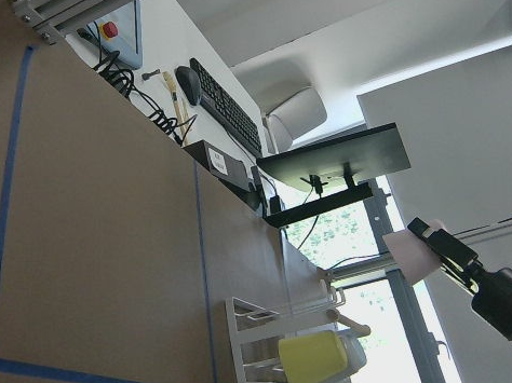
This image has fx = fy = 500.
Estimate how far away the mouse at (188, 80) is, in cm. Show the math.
Actual size ≈ 9.2 cm
Edge pixels: (181, 66), (200, 100)
Size in the image = sqrt((200 - 181)^2 + (100 - 66)^2) = 39 px
Depth = focal length * actual size / size in the image = 500 * 9.2 / 39 = 117.9 cm
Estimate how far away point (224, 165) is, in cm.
100.3
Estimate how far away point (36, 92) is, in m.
0.567
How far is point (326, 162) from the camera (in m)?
1.231
